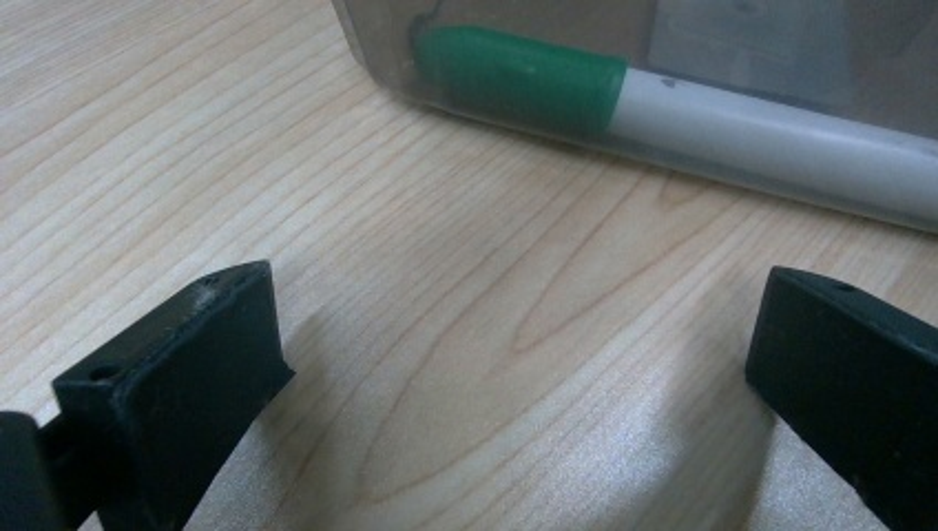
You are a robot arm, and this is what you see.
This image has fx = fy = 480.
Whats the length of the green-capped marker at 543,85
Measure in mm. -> 46 millimetres
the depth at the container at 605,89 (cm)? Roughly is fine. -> 10 centimetres
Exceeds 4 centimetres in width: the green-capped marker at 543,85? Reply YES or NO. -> NO
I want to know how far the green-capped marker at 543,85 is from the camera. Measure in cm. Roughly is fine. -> 11 centimetres
